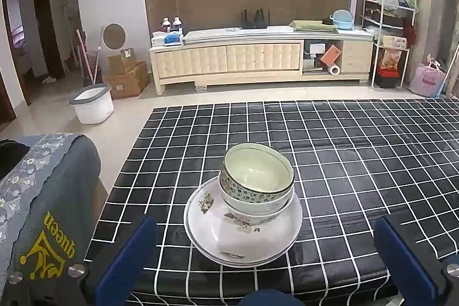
Query: Give me the width of the cream bowl at (256,173), please.
(1) 4 inches
(2) 2 inches
Result: (1)
Query: What's the depth of the white grid at (379,151) in this frame?
(1) 12 inches
(2) 23 inches
(3) 45 inches
(4) 6 inches
Result: (2)
Query: Next, the distance between the cream bowl at (256,173) and the white grid at (379,151).
(1) 14 inches
(2) 25 inches
Result: (1)
Query: Say the depth of the cream bowl at (256,173).
(1) 26 inches
(2) 8 inches
(3) 14 inches
(4) 4 inches
Result: (3)
